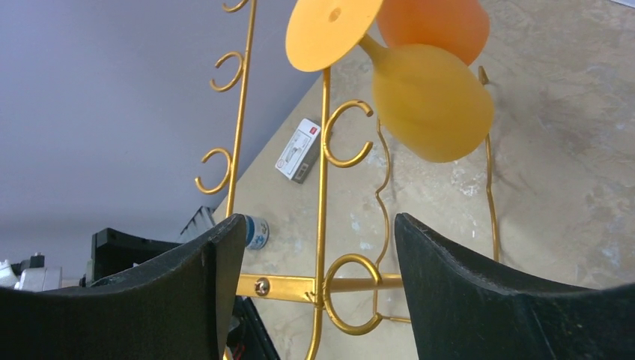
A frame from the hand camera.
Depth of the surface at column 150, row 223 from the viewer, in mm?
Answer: 723
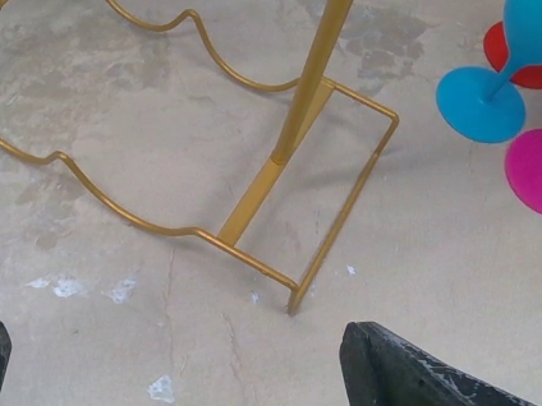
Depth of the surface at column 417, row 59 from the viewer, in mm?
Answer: 484
